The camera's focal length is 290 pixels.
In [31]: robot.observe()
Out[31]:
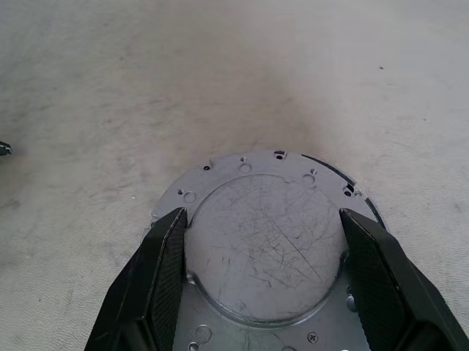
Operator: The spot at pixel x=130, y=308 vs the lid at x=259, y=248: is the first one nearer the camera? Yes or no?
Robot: Yes
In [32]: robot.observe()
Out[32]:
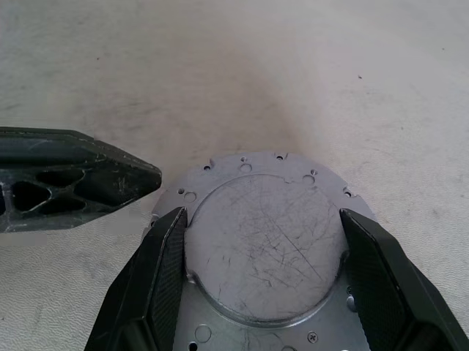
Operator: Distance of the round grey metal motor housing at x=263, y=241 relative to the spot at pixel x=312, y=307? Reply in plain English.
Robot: Just about 2.4 cm.
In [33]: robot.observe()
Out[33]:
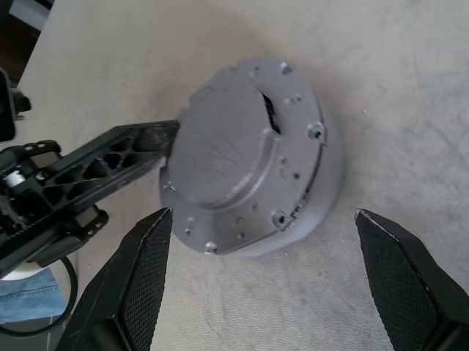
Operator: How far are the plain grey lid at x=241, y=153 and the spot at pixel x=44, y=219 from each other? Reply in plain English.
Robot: Approximately 9.7 cm.
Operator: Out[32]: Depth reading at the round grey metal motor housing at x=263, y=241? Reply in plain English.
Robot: It's 9.5 cm away.
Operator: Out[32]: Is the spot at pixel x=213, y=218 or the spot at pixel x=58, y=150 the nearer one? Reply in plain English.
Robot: The spot at pixel x=58, y=150 is closer to the camera.
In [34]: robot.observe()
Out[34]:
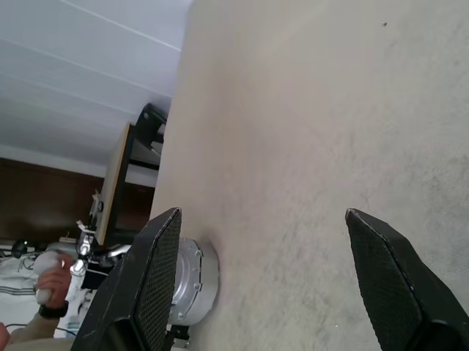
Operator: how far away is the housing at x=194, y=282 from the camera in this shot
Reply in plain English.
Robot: About 28.5 cm from the camera.
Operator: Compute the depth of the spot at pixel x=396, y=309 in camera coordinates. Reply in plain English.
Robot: Approximately 7.2 cm.
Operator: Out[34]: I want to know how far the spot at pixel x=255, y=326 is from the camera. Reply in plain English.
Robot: Roughly 22.5 cm from the viewpoint.
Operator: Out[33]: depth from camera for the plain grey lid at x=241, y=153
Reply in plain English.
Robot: Close to 11.9 cm.
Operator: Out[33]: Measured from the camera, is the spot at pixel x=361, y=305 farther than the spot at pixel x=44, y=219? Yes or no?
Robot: No
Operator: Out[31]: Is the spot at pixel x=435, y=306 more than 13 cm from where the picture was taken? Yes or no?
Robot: No
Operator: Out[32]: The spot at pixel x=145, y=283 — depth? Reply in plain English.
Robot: Around 6.8 cm.
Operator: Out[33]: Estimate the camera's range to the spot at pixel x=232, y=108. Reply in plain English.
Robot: That's 13.0 cm.
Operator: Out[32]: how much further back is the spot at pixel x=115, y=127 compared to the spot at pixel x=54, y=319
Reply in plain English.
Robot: Roughly 6.6 cm farther from the camera.
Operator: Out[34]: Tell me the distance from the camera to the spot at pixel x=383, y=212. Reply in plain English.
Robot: 15.6 cm or so.
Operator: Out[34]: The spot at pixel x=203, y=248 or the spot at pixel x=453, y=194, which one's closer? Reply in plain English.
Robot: It looks like the spot at pixel x=453, y=194 is nearer.
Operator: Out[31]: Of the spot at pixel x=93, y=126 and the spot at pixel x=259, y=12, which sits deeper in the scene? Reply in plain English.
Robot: The spot at pixel x=259, y=12, I'd say.
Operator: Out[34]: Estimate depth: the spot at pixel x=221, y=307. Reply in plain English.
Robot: It's about 27.2 cm away.
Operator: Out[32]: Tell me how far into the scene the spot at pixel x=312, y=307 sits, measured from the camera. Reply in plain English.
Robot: 8.3 cm from the camera.
